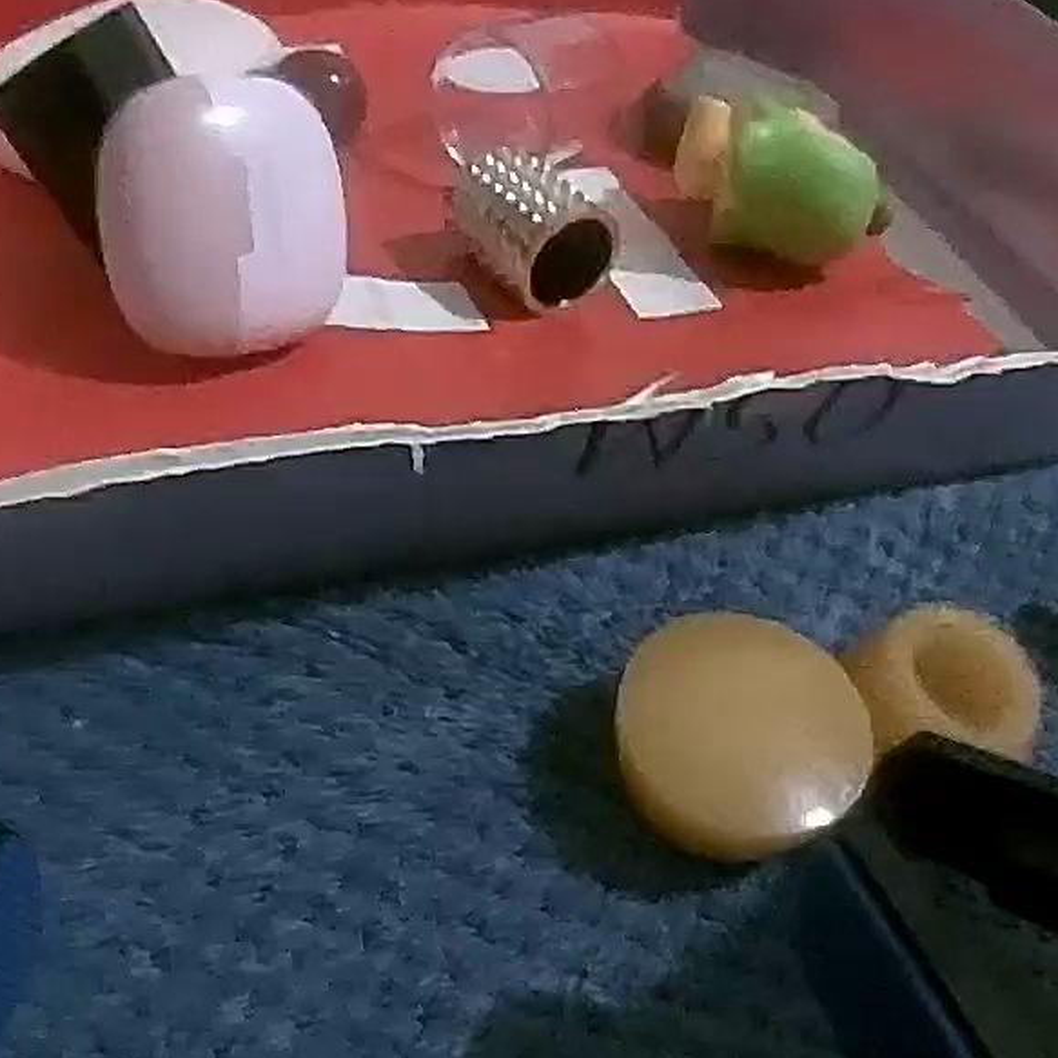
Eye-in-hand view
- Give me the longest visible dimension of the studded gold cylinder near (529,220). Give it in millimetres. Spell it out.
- Thirty-six millimetres
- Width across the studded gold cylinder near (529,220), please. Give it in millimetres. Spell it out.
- Twenty-six millimetres
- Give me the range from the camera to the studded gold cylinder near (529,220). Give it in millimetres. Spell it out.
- Two hundred fourteen millimetres
